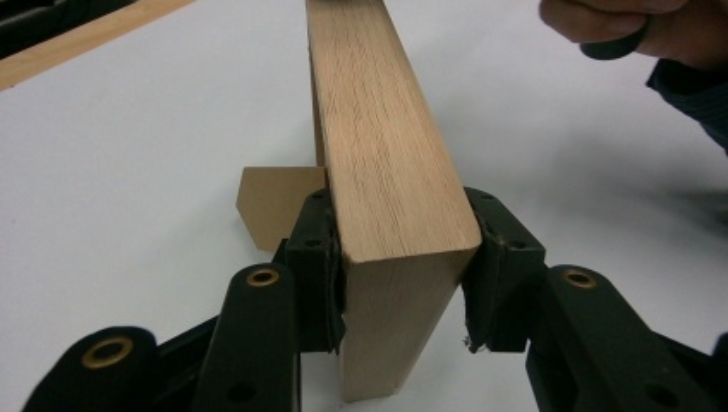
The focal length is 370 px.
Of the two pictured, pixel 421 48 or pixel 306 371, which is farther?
pixel 421 48

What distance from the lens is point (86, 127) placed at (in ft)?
0.891

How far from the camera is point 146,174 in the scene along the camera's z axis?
0.799 feet

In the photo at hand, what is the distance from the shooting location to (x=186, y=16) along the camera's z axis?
37.5 cm

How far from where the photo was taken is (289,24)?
36.2 centimetres

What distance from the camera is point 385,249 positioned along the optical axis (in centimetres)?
6.3

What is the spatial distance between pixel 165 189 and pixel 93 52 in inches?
7.97

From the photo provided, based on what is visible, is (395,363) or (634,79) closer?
(395,363)

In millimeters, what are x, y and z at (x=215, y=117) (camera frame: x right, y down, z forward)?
(-111, -67, 278)

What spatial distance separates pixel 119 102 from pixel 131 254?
150 mm

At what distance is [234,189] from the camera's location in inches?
9.30

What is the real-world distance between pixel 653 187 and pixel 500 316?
22.8 cm

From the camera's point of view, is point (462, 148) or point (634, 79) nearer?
point (462, 148)

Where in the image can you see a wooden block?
[378, 136]

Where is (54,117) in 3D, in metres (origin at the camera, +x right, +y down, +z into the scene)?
(-0.234, -0.067, 0.279)

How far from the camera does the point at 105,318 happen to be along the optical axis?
0.607 feet

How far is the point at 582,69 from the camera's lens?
0.316 m

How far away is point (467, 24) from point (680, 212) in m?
0.244
